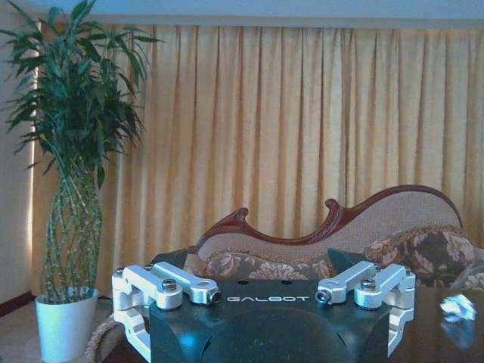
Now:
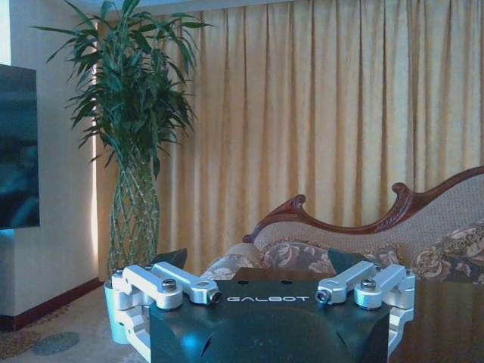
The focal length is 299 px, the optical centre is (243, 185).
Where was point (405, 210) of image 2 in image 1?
[336, 223]
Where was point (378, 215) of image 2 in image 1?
[314, 228]
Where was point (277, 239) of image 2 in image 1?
[220, 250]
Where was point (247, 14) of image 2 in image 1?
[199, 34]
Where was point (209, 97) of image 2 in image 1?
[159, 109]
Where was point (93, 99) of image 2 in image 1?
[33, 103]
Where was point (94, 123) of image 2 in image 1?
[33, 129]
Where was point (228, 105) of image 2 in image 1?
[178, 119]
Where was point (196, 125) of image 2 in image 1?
[144, 137]
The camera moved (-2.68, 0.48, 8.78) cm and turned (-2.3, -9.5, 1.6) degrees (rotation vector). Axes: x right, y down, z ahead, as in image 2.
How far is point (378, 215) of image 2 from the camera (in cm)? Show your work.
Match in image 1: (314, 228)
Lens distortion: small
Corrected for the turn = (314, 228) rotated by (2.3, 9.5, -1.6) degrees = (370, 215)
Shift in x = 370 - 378 = -8 px, too small to triangulate
Depth ~ 214.4 cm
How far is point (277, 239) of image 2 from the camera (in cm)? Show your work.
Match in image 1: (220, 250)
Lens distortion: small
Corrected for the turn = (220, 250) rotated by (2.3, 9.5, -1.6) degrees = (271, 238)
Shift in x = 271 - 277 = -6 px, too small to triangulate
Depth ~ 163.7 cm
